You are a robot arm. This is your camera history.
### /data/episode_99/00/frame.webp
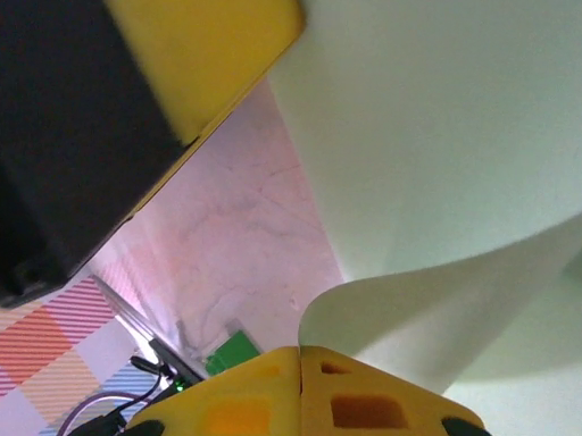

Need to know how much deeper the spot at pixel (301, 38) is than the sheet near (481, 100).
About 23mm further away.
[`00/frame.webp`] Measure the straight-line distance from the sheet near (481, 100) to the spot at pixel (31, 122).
75mm
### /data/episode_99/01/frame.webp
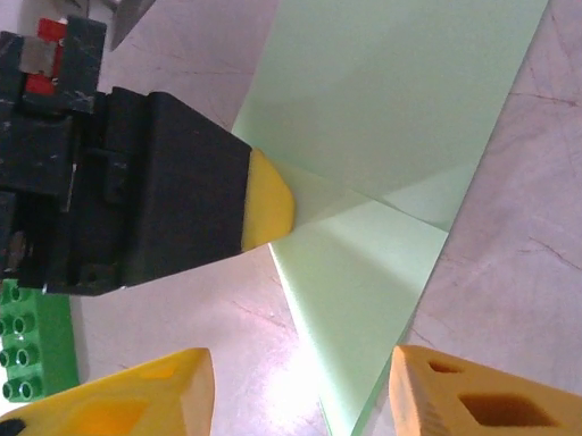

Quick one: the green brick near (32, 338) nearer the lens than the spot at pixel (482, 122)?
No.
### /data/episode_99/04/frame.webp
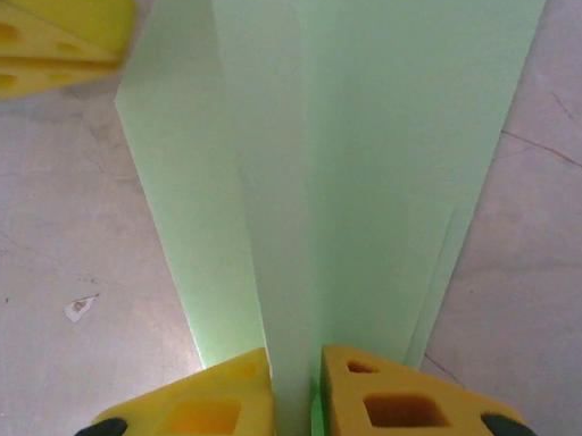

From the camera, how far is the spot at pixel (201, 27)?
Looks like 115mm.
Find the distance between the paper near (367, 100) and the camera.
It's roughly 98mm from the lens.
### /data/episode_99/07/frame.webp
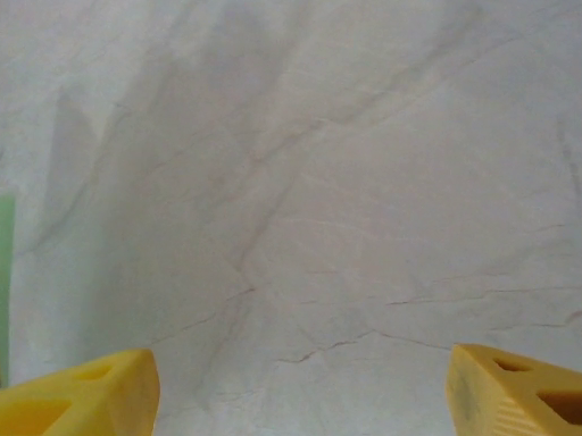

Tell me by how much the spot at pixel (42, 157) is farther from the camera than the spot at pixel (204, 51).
It's 106mm deeper.
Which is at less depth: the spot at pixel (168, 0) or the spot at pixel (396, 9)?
the spot at pixel (396, 9)
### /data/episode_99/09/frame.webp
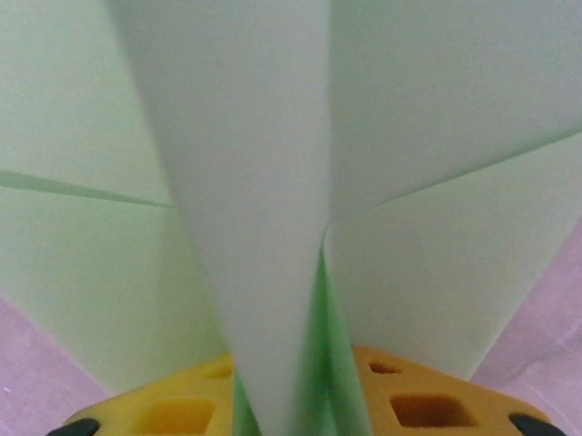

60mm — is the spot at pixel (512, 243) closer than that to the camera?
No.
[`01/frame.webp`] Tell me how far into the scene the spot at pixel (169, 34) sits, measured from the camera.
207mm.
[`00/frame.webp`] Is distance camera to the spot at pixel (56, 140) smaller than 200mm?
Yes.
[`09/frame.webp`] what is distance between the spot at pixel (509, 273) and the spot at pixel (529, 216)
roughly 12mm
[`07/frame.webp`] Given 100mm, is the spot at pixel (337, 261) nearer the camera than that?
No.
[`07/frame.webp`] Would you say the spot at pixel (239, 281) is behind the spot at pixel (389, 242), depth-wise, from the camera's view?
Yes.
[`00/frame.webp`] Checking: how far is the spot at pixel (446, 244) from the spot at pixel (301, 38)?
I'd say 57mm.
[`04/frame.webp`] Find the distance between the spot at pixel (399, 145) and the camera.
Maybe 95mm.
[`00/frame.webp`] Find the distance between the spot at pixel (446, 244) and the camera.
Maybe 102mm.
